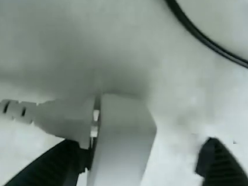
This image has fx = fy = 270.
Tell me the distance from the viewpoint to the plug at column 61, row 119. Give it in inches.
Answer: 4.1
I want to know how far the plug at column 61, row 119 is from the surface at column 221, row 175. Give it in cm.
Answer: 6.4
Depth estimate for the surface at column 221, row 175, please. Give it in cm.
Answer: 10.2
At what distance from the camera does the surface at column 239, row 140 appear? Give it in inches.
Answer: 5.8
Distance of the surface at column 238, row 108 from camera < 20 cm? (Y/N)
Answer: Y.
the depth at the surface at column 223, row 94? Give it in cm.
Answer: 13.8
